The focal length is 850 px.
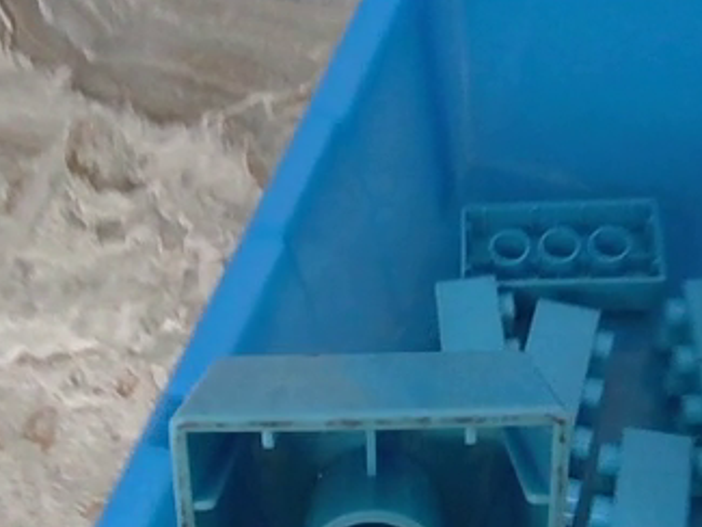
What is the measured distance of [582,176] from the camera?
300 millimetres

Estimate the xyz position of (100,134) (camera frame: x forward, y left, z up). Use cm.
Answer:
(37.4, 10.9, 5.5)

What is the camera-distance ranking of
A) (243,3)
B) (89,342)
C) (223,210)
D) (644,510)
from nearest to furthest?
1. (644,510)
2. (89,342)
3. (223,210)
4. (243,3)

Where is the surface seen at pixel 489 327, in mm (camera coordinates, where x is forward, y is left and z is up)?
(253, -42, -19)

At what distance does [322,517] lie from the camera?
7.0cm

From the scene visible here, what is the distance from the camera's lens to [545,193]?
0.311 metres

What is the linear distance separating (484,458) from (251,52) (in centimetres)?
33.3

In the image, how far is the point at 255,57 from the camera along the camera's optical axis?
1.258 ft

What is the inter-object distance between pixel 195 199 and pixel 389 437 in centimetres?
28.1

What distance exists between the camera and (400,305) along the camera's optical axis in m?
0.279

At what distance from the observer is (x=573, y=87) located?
0.271 meters

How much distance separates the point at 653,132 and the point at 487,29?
0.063 meters

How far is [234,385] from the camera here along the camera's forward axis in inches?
2.96

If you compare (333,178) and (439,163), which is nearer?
(333,178)

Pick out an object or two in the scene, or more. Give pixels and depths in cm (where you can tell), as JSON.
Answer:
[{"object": "bright blue plastic bin", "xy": [299, 277], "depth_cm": 19.9}, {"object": "small light-blue rectangular plastic brick", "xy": [374, 525]}]

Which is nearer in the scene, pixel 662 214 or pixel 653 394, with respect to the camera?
pixel 653 394

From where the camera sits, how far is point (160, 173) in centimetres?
35.7

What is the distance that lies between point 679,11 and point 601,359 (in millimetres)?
100
